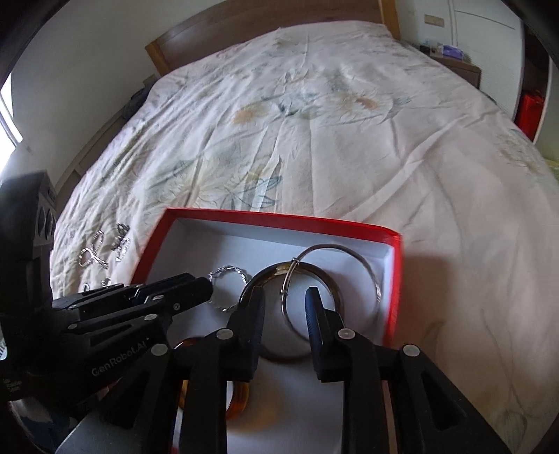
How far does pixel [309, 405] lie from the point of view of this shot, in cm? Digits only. 11.3
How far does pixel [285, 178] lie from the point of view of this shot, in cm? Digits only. 21.1
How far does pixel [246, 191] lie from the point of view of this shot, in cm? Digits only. 21.9
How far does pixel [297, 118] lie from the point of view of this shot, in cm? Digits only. 28.1
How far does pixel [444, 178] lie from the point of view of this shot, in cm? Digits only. 15.3
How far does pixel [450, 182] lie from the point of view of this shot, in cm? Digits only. 15.0
